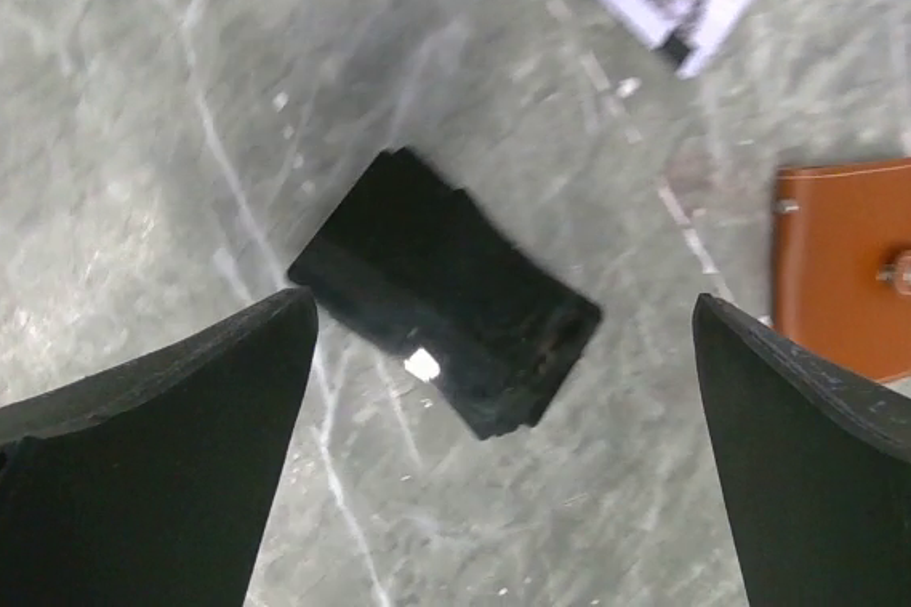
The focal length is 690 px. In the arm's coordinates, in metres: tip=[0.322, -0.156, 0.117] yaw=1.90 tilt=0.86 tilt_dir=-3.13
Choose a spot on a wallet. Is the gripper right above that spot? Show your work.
Wallet: at (850, 258)
Where the gripper would land: (420, 256)
Offset right in the image ≈ 0.191 m
Offset up in the image ≈ -0.007 m
Image right, in the arm's axes = (cos(yaw), sin(yaw)) = (cos(1.90), sin(1.90)) = (-0.323, 0.946)
Image up, in the arm's axes = (-sin(yaw), cos(yaw)) = (-0.946, -0.323)
Move = offset right * image right + offset up * image up = 0.191 * (-0.323, 0.946) + (-0.007) * (-0.946, -0.323) = (-0.055, 0.183) m
Target = tip + move = (0.322, -0.156) + (-0.055, 0.183) = (0.267, 0.027) m
Distance to move = sqrt((-0.055)^2 + 0.183^2) = 0.191 m
Lined up (within 0.02 m)? 0.191 >= 0.02, so no
